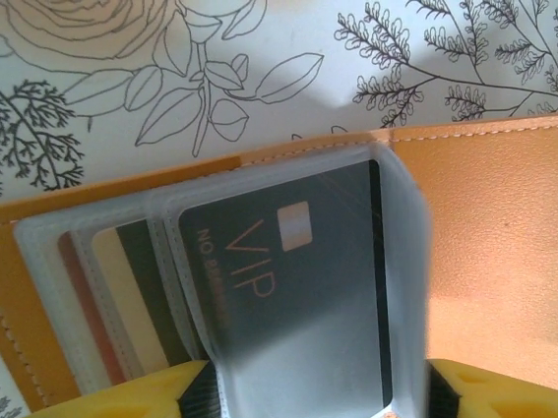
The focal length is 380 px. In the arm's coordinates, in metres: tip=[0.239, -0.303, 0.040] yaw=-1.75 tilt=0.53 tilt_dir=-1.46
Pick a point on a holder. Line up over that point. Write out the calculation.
Holder: pixel (506, 246)
Where the gripper would land: (298, 353)
Gap right in the image ≈ 0.055 m
Gap up in the image ≈ 0.026 m
Image right, in the arm's axes = (cos(yaw), sin(yaw)) = (cos(-1.75), sin(-1.75)) = (-0.178, -0.984)
Image up, in the arm's axes = (-sin(yaw), cos(yaw)) = (0.984, -0.178)
Move = gap right × image right + gap up × image up = 0.055 × (-0.178, -0.984) + 0.026 × (0.984, -0.178) = (0.016, -0.059) m
Goal = tip + move = (0.239, -0.303) + (0.016, -0.059) = (0.255, -0.362) m
Distance to move = √(0.016² + (-0.059)²) = 0.061 m
Lined up already (within 0.02 m)? 0.061 ≥ 0.02, so no
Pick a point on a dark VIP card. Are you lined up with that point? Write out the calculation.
Dark VIP card: pixel (289, 295)
Where the gripper would land: (298, 353)
Gap right in the image ≈ -0.002 m
Gap up in the image ≈ 0.018 m
Image right, in the arm's axes = (cos(yaw), sin(yaw)) = (cos(-1.75), sin(-1.75)) = (-0.178, -0.984)
Image up, in the arm's axes = (-sin(yaw), cos(yaw)) = (0.984, -0.178)
Move = gap right × image right + gap up × image up = -0.002 × (-0.178, -0.984) + 0.018 × (0.984, -0.178) = (0.018, -0.001) m
Goal = tip + move = (0.239, -0.303) + (0.018, -0.001) = (0.257, -0.304) m
Distance to move = √(0.018² + (-0.001)²) = 0.018 m
Lined up (within 0.02 m)? 0.018 < 0.02, so yes
